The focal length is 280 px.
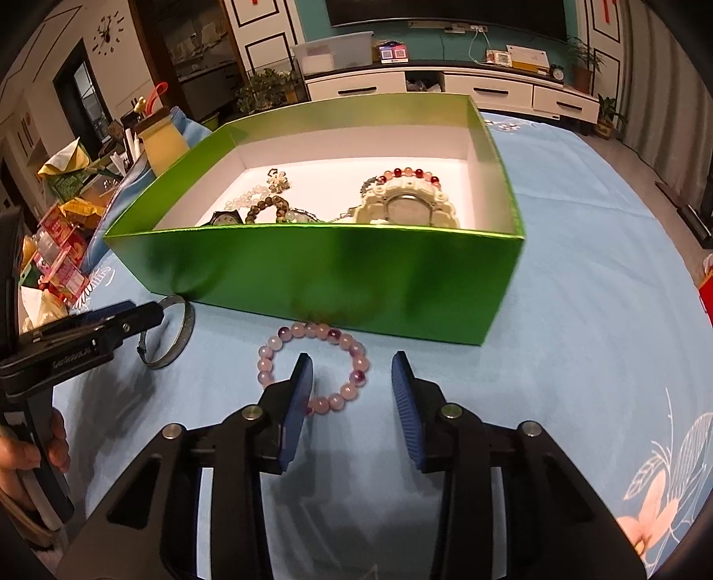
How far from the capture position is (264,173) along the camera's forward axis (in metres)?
0.292

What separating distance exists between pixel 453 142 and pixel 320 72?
5.265 ft

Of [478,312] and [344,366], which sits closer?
[478,312]

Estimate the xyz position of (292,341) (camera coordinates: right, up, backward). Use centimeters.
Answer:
(-3.4, -2.9, -15.0)

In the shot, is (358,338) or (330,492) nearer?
(330,492)

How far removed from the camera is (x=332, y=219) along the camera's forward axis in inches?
8.27

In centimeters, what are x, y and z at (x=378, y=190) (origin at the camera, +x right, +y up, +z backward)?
(1.6, 6.2, -16.3)

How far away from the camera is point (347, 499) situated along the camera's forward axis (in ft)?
0.310

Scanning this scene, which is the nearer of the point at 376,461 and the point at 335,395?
the point at 376,461

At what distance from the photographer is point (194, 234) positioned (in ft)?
0.366

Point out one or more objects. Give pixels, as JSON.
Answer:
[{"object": "pink bead bracelet", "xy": [312, 339]}]

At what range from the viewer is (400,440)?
108mm

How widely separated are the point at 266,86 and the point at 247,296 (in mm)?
1919

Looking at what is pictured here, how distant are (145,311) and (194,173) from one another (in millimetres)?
165

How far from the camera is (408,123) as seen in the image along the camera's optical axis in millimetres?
224

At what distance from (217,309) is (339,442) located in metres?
0.123

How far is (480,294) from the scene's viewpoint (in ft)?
0.319

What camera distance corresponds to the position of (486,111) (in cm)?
132.9
